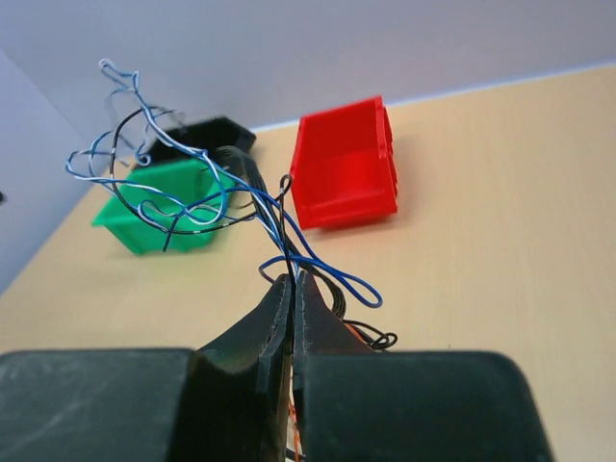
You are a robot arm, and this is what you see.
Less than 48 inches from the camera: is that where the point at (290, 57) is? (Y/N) Y
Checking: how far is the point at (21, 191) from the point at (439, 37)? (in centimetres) 80.5 centimetres
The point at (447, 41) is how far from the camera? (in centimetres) The point at (447, 41) sits about 55.2 centimetres away.
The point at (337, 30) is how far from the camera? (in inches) About 22.8 inches.
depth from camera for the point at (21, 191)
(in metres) Around 0.739 metres.
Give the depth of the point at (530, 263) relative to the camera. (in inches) The camera is 14.4 inches from the point at (530, 263).
